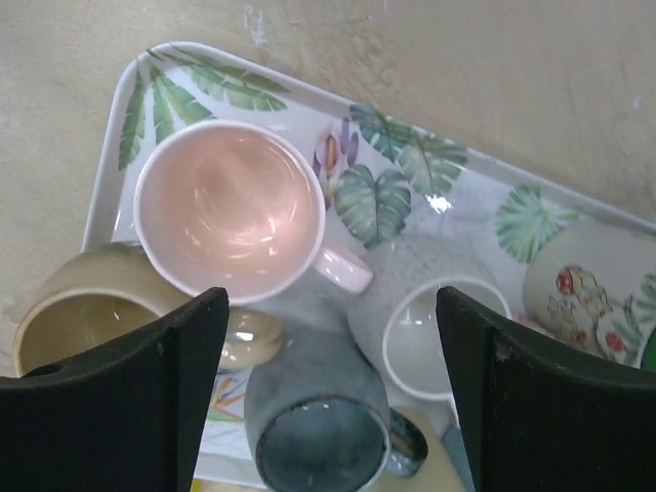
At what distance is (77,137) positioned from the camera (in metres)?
0.25

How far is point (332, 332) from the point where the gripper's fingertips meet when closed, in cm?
14.6

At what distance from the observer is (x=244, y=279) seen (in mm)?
216

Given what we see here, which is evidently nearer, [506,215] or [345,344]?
[345,344]

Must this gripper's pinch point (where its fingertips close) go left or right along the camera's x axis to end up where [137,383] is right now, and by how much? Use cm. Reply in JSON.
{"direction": "left", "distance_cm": 4.0}

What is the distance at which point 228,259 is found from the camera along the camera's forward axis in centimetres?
24.5

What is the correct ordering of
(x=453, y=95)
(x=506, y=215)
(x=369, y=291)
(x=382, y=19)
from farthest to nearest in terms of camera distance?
(x=506, y=215)
(x=453, y=95)
(x=382, y=19)
(x=369, y=291)

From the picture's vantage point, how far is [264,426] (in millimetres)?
225

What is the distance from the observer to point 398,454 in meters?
0.26

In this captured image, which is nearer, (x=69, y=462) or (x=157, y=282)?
(x=69, y=462)

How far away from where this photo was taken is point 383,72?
0.881ft

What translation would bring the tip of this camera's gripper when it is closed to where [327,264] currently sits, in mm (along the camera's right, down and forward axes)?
(-3, -9, 59)

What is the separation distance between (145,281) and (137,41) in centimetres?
15.0

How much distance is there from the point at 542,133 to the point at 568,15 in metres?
0.08

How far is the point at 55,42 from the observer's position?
0.772ft

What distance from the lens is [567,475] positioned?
0.07 m

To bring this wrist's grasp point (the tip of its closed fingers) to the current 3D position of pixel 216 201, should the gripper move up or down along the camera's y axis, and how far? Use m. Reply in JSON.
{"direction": "up", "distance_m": 0.049}

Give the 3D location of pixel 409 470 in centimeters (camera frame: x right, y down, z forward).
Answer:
(4.8, 14.2, 25.9)

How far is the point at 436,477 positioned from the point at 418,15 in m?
0.31

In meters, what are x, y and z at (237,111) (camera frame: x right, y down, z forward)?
(-0.063, -0.090, 0.258)

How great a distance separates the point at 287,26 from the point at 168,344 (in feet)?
0.74

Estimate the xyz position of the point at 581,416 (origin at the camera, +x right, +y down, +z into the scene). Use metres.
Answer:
(0.039, 0.026, 0.063)

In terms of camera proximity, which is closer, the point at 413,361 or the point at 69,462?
the point at 69,462

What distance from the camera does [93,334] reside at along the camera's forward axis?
0.815ft

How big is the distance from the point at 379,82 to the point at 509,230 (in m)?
0.15

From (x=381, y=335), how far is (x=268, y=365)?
0.08m

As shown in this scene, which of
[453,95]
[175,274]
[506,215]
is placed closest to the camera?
[175,274]
